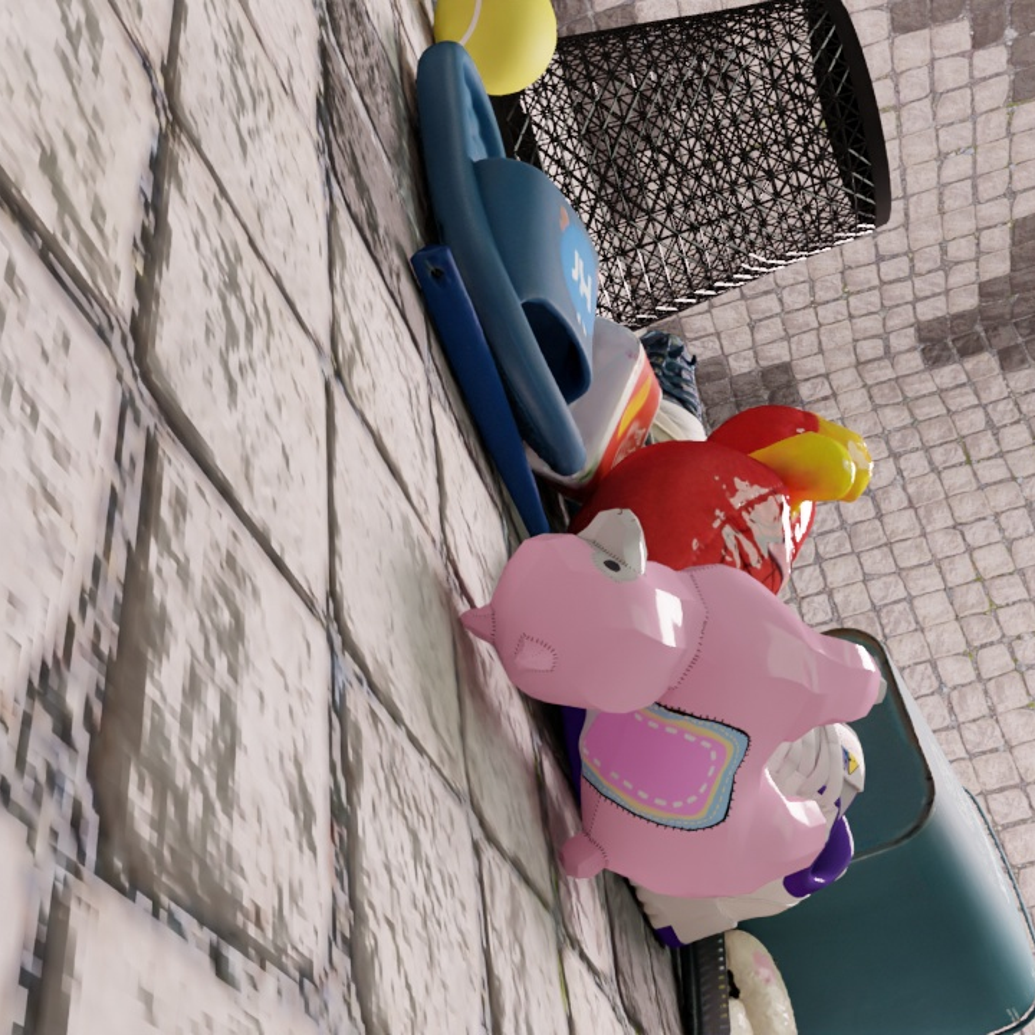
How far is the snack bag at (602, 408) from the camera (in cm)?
64.5
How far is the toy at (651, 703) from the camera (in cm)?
43.1
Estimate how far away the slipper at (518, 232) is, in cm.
55.9
